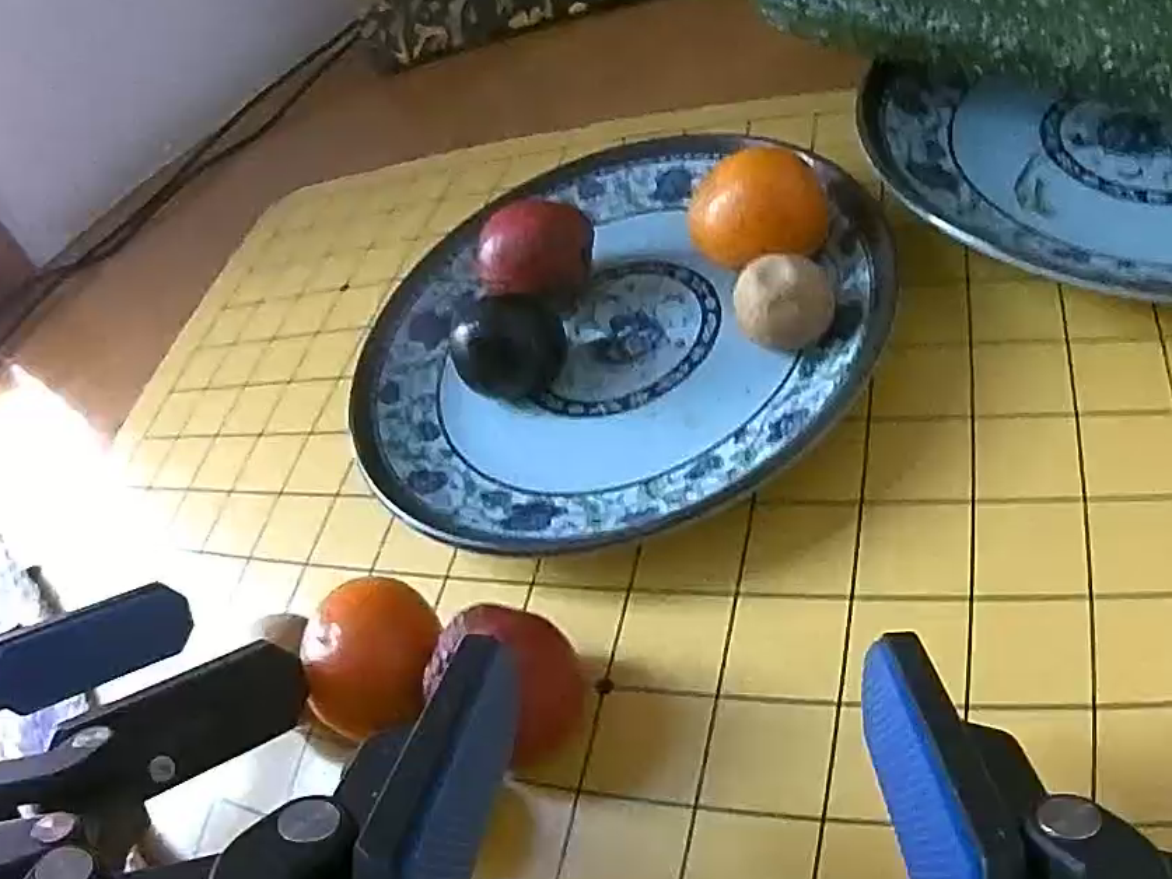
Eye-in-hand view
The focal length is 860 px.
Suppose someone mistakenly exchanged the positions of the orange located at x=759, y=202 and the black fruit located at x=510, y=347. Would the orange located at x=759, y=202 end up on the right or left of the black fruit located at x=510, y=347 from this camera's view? Left.
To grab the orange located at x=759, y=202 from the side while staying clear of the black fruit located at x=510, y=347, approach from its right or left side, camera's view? Right.
